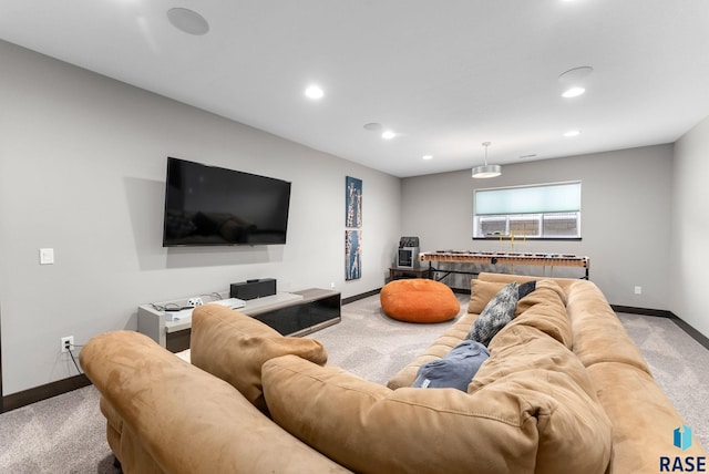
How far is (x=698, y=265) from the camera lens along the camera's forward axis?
11.5 ft

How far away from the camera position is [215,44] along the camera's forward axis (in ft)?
7.02

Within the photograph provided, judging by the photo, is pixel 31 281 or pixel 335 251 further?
pixel 335 251

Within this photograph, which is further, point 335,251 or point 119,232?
point 335,251

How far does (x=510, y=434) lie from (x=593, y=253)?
554 centimetres

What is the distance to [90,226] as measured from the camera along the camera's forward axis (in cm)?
250

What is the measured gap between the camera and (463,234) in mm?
6027

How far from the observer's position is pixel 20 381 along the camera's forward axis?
2.21 meters

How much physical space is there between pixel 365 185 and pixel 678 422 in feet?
16.7

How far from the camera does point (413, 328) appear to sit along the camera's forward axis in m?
3.96

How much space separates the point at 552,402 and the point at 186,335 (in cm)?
275

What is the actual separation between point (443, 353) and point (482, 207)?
444cm

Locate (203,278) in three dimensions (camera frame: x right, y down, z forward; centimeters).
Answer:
(-158, 43, 328)

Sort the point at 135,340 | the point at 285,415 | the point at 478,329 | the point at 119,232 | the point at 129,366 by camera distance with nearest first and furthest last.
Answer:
the point at 285,415, the point at 129,366, the point at 135,340, the point at 478,329, the point at 119,232

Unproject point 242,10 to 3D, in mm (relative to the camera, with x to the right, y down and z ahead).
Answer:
(-649, -1307, 1815)

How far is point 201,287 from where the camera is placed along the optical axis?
3258mm

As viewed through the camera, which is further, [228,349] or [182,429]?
[228,349]

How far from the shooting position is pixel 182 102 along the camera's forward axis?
121 inches

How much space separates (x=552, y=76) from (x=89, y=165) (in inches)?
148

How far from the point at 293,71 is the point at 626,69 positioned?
8.39 feet

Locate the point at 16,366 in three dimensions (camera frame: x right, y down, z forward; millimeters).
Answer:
(-2358, 899, 2193)

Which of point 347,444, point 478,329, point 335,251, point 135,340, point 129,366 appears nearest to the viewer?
point 347,444

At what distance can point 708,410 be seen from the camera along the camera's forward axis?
214cm
